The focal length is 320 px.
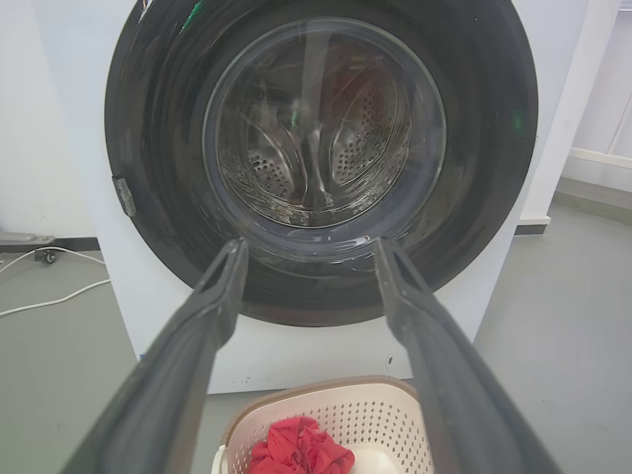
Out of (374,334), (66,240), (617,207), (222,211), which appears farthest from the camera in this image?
(617,207)

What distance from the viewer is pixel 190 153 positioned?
0.39 meters

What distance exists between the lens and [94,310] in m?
0.84

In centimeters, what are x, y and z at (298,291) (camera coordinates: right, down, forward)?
(-2.6, 7.7, 46.3)

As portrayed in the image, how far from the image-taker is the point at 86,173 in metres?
0.39

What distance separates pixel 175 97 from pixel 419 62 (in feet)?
0.89

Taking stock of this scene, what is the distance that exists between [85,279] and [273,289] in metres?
0.80

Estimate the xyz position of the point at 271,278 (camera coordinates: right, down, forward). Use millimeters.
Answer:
(-63, 58, 453)

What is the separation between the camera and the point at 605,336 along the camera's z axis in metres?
0.80

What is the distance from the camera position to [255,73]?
1.217ft

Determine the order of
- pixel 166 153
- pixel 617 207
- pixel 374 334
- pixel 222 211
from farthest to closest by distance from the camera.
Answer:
pixel 617 207 > pixel 374 334 > pixel 222 211 > pixel 166 153

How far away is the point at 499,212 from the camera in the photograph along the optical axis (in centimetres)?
41.6

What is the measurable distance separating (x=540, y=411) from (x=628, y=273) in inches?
29.09

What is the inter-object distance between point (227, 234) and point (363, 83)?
263 millimetres

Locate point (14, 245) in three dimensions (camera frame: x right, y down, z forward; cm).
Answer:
(-96.9, 2.9, 101.1)

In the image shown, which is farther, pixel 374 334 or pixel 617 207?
pixel 617 207

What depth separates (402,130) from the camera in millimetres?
440

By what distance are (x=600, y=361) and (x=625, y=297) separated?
1.100ft

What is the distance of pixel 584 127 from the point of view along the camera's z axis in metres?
1.52

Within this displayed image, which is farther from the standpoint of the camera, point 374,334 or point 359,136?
point 374,334

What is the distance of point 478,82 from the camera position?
347 millimetres

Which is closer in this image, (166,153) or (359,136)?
(166,153)

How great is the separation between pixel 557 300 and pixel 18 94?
1.58 m
